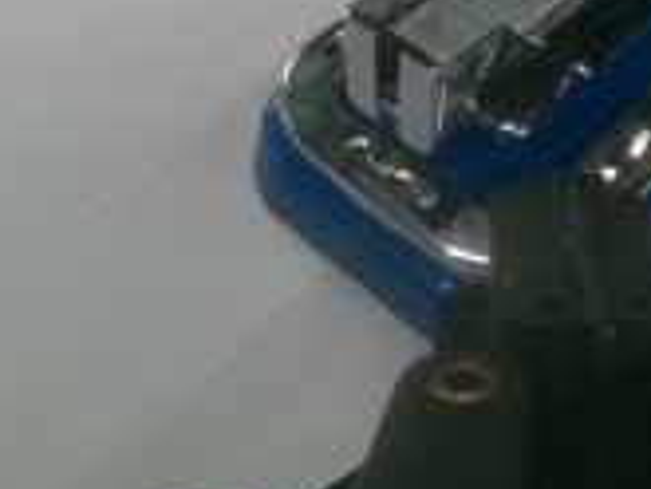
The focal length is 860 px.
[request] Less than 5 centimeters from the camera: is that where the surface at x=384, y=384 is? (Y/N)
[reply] N.
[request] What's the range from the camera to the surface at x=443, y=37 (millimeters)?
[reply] Approximately 98 millimeters.
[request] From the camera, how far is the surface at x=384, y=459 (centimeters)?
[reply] Approximately 6 centimeters.
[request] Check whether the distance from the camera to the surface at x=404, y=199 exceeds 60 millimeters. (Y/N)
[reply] Y.
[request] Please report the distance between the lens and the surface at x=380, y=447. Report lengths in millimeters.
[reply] Approximately 64 millimeters.
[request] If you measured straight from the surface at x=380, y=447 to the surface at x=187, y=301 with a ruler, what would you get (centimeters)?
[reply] Approximately 7 centimeters.
